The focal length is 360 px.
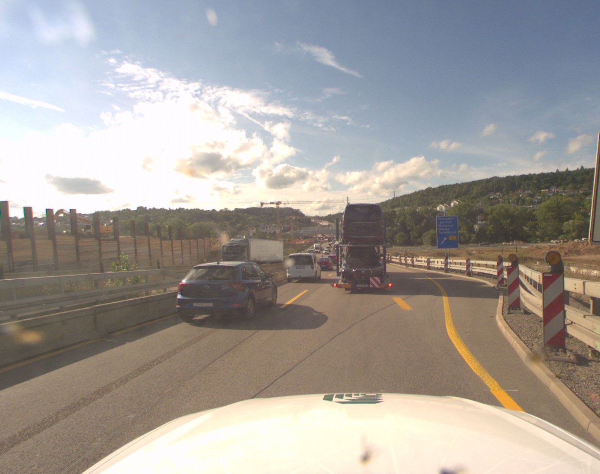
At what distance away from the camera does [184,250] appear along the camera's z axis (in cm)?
5729

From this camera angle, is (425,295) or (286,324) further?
(425,295)

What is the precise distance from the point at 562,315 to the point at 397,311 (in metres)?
5.01

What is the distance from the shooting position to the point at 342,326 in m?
7.48

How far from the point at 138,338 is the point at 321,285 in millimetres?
12637

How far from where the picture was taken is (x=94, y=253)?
3717cm

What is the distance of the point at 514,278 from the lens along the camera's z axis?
334 inches

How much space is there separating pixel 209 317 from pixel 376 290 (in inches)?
335

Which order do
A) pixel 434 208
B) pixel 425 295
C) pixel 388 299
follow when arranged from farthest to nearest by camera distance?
pixel 434 208
pixel 425 295
pixel 388 299

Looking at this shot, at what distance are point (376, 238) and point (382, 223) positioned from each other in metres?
0.73

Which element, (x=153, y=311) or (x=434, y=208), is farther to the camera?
(x=434, y=208)

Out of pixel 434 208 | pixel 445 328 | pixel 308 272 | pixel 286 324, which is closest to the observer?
pixel 445 328

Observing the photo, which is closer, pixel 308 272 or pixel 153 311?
pixel 153 311

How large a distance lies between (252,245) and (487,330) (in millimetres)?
43132

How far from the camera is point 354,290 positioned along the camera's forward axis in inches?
628

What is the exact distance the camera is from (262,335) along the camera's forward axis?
697 centimetres

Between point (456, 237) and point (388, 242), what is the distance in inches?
767

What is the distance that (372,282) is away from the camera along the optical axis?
14320 mm

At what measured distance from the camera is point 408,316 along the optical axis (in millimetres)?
8555

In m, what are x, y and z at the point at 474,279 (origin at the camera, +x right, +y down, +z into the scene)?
(10.93, 2.58, 21.09)

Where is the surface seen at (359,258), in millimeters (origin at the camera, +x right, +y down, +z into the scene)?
(2638, 954, 15461)

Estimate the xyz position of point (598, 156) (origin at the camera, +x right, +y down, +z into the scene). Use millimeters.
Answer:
(4232, -1127, 4646)

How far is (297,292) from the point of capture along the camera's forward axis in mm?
15384
